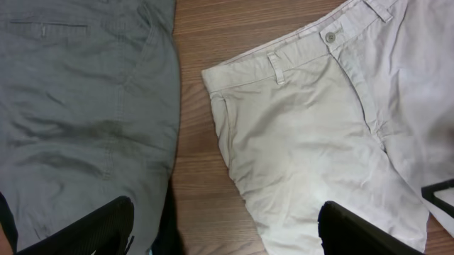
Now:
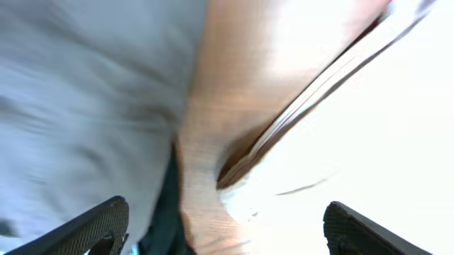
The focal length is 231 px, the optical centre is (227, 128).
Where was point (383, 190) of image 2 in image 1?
[288, 198]
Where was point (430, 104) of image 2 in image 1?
[292, 146]
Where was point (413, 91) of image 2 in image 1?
[281, 142]
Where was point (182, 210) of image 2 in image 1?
[177, 232]
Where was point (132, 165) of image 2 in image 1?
[148, 196]
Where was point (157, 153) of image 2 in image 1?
[161, 188]
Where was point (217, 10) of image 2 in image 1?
[184, 120]
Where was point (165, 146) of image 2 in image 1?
[164, 184]
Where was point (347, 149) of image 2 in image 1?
[260, 176]
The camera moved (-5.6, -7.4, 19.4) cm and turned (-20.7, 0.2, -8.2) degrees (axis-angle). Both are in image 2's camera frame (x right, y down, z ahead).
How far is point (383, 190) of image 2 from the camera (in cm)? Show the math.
Same point in image 1: (288, 198)
Lens distortion: small
Without the rotation = (288, 198) rotated by (20.7, -0.2, 8.2) degrees = (280, 120)
Shift in x = 280 - 383 = -103 px
Pixels from centre = 280 - 227 = 53 px
Depth = (focal length * move right - pixels from centre * move ahead) / shift = (231 * (-5.6) - 53 * 19.4) / (-103) = (-1293.6 - 1028.2) / (-103) = -2321.8 / (-103) = 22.5 cm
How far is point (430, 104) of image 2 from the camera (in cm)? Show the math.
Same point in image 1: (292, 146)
Lens distortion: small
Without the rotation = (292, 146) rotated by (20.7, -0.2, 8.2) degrees = (296, 71)
Shift in x = 296 - 430 = -134 px
Pixels from centre = 296 - 227 = 69 px
Depth = (focal length * move right - pixels from centre * move ahead) / shift = (231 * (-5.6) - 69 * 19.4) / (-134) = (-1293.6 - 1338.6) / (-134) = -2632.2 / (-134) = 19.6 cm
